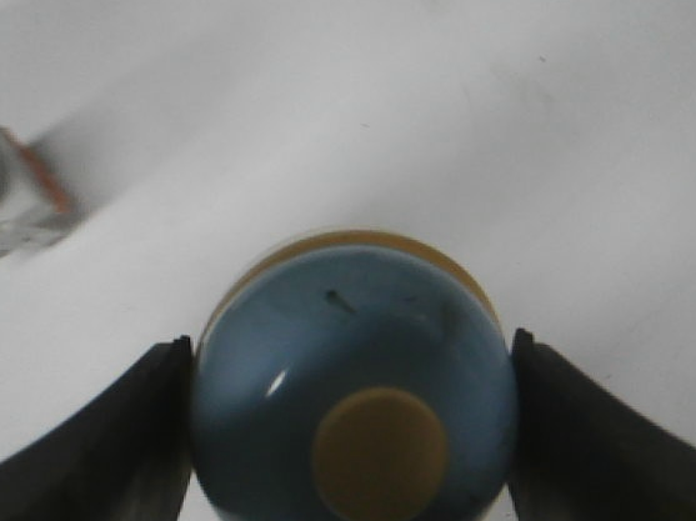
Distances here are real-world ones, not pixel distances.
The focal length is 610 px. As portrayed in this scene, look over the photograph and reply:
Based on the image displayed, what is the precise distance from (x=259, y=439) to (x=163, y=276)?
156mm

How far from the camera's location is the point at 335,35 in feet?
0.821

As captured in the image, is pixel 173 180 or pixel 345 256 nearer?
pixel 345 256

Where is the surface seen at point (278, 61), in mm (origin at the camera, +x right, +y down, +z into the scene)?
(-28, -81, 247)

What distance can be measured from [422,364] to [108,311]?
173 millimetres

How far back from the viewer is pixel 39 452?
77 millimetres

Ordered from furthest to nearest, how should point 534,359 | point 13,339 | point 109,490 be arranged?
point 13,339 → point 534,359 → point 109,490

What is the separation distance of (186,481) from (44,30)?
0.205 metres

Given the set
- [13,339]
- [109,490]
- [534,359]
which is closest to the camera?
[109,490]

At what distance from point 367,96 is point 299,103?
28 mm

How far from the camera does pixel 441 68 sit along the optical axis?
252mm

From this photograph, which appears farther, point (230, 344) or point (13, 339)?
point (13, 339)

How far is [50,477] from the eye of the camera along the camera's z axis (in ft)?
0.234

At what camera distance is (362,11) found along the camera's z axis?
0.829 ft

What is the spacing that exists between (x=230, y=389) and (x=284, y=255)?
0.024 meters

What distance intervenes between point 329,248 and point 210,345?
0.081 ft

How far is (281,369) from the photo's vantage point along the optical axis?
89mm

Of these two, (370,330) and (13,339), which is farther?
(13,339)

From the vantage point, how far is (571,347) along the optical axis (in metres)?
0.242

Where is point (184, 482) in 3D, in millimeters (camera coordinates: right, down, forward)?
(-29, 39, 110)

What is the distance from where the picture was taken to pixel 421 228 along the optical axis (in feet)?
0.799

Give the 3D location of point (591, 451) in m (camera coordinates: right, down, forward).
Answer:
(0.033, 0.026, 0.085)

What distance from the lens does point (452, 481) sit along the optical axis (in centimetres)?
9.2
